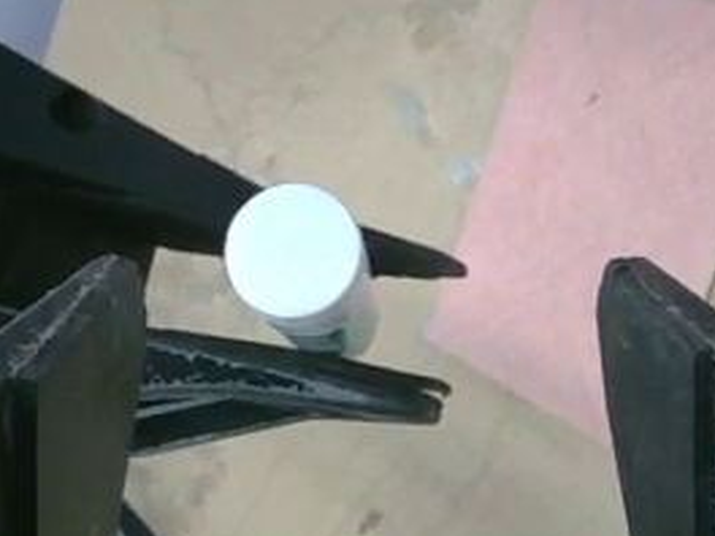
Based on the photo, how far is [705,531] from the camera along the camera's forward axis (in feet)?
0.391

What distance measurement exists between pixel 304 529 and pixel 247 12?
0.249 m

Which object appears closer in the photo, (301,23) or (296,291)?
(296,291)

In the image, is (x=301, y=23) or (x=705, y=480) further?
(x=301, y=23)

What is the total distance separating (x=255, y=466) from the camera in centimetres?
57.2

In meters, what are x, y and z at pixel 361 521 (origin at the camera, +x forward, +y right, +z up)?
(0.523, 0.002, -0.109)

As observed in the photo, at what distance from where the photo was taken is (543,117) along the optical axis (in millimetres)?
455

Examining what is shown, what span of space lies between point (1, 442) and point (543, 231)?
36.1cm

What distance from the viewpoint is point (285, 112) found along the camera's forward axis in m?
0.558

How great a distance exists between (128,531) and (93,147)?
1.508 feet

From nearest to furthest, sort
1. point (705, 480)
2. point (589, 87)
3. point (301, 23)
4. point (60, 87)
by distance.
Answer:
point (705, 480)
point (60, 87)
point (589, 87)
point (301, 23)

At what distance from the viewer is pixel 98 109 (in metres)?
0.213

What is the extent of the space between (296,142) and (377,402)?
343 mm

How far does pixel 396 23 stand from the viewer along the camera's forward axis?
51.0cm

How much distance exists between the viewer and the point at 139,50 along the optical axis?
2.106 feet

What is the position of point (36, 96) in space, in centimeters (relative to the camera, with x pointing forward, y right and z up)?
(20.7, -5.7, 3.0)

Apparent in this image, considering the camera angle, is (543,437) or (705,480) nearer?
(705,480)

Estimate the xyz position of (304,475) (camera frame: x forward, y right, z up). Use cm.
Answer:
(54.9, -2.4, -9.4)

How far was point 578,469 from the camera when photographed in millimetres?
447

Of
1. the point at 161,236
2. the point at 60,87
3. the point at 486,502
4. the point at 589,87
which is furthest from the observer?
the point at 486,502

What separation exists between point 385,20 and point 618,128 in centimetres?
13.1

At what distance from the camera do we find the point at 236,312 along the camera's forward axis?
58.0 centimetres

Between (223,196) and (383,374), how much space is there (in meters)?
0.044
